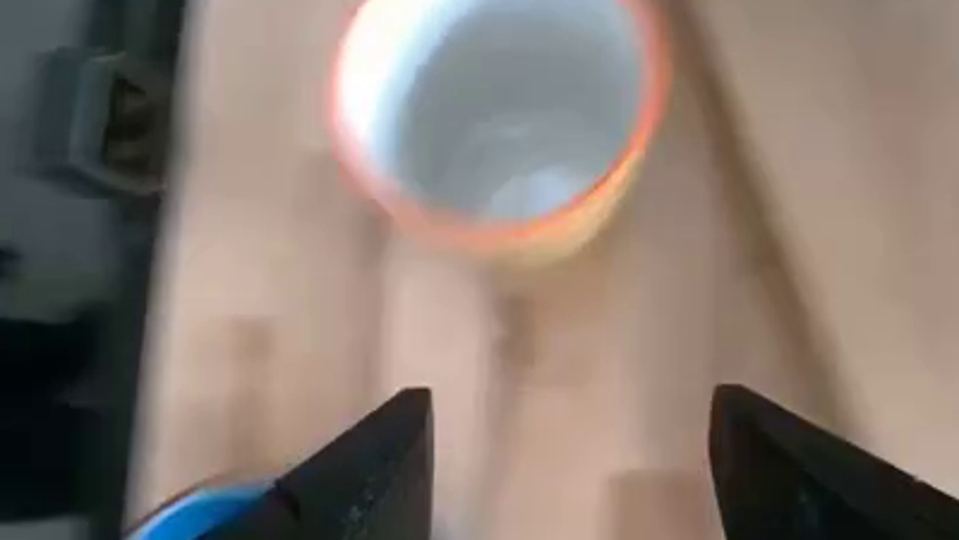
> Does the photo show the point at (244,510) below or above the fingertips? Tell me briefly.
The point at (244,510) appears below the fingertips in the photo.
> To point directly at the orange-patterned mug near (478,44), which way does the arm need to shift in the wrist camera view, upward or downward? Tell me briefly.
Looks like up.
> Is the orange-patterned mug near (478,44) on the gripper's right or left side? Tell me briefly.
From what I can see, left.
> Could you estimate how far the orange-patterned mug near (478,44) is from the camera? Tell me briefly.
Depth: 22.0 cm.
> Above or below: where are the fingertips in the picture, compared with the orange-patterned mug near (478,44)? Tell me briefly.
The fingertips appear below the orange-patterned mug near (478,44) in the picture.
